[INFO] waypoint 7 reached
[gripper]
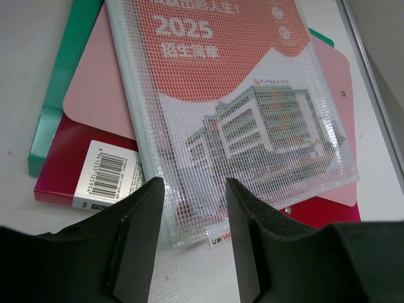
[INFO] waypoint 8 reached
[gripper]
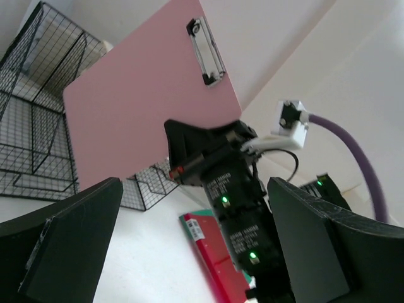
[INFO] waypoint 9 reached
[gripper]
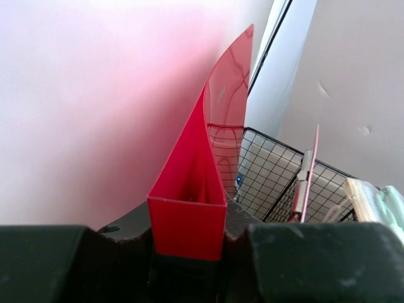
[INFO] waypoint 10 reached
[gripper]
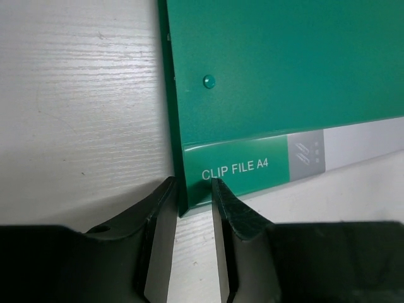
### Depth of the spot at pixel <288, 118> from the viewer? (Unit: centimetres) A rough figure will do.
18 cm.

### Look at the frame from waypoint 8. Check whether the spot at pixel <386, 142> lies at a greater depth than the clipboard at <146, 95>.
Yes.

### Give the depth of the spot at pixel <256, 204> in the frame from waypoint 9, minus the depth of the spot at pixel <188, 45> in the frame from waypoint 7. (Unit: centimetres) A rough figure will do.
18 cm.

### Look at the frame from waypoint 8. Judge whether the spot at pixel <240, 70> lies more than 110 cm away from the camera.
No.

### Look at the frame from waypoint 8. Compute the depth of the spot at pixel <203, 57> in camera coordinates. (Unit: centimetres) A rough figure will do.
31 cm.

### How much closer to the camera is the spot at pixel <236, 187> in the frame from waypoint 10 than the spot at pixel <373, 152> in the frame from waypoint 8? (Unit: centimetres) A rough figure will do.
81 cm.

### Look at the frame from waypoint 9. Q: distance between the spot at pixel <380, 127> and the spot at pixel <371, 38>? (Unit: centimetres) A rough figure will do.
13 cm.

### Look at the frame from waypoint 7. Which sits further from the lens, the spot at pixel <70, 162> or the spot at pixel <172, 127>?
The spot at pixel <172, 127>.

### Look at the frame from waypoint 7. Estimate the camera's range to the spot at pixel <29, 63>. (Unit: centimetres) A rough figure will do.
19 cm.

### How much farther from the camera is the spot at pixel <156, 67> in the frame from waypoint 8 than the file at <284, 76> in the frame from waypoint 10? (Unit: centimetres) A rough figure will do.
17 cm.

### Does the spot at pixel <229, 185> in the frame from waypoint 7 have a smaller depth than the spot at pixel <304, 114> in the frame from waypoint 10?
Yes.

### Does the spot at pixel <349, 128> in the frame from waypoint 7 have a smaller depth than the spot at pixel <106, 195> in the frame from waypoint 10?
No.

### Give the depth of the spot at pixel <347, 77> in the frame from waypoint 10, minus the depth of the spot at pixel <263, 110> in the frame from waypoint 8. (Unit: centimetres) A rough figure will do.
-63 cm.

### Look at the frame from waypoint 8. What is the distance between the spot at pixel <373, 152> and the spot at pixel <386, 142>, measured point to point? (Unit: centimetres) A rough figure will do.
6 cm.

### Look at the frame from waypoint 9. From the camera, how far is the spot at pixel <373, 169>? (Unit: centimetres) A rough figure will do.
39 cm.

